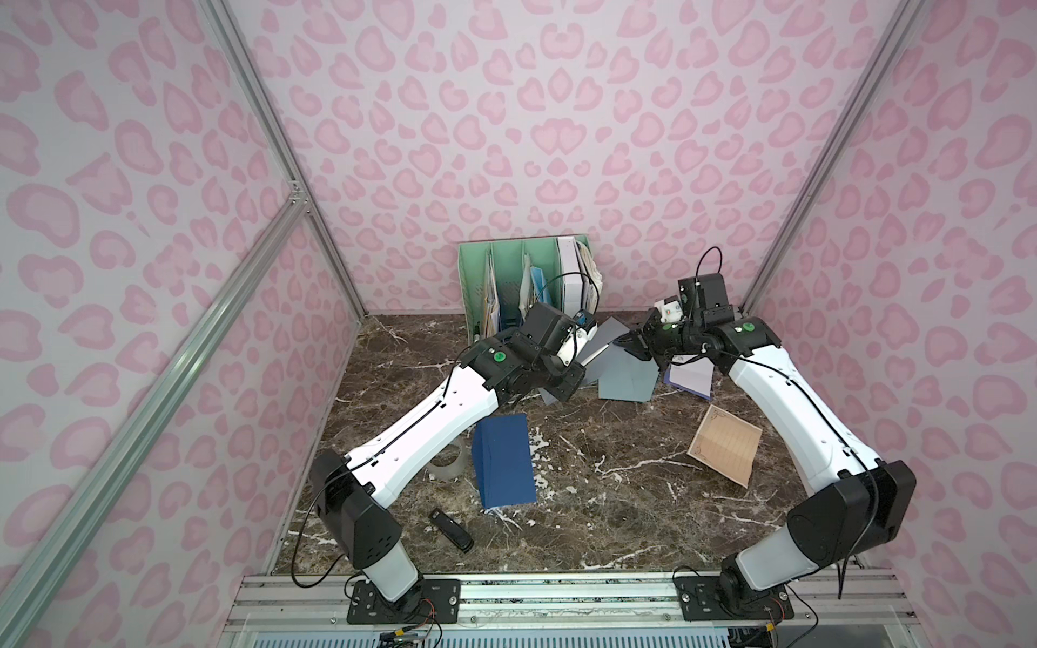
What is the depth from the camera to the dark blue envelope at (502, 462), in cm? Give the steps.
True size ≈ 12.7 cm
Edges: (475, 466), (530, 458)
Size in pixels = sqrt((530 - 475)^2 + (466 - 458)^2) = 56 px
Focal length ≈ 400 px
Depth = focal length * true size / size in pixels = 400 * 12.7 / 56 = 90.7 cm
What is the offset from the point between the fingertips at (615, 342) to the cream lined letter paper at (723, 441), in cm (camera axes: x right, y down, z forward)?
28.9, 23.5, 16.5
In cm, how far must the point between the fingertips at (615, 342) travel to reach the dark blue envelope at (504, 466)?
38.6
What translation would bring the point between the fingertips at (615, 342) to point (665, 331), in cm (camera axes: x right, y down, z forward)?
6.1, -1.7, -11.0
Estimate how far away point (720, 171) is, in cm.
95.0
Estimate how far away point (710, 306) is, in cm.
60.5
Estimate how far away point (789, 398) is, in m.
0.49
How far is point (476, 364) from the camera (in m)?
0.52
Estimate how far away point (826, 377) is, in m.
0.96
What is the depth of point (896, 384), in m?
0.78
